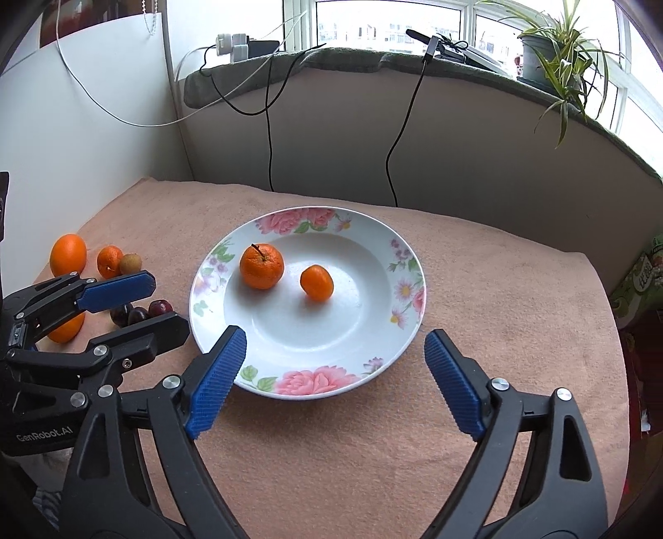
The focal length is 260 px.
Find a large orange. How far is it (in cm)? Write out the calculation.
Location: (261, 264)
Edges: (261, 243), (261, 289)
Apparent size = 289 - 243 = 46 px
Real size ≈ 3.7 cm
Distance from the camera = focal length × real size / apparent size = 260 × 3.7 / 46 = 20.9 cm
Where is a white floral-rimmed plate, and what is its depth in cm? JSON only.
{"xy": [307, 350], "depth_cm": 17.0}
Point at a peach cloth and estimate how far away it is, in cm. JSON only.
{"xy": [369, 461], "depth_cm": 11.7}
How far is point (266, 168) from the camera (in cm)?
46.7
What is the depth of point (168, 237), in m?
0.27
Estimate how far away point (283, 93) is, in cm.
35.7
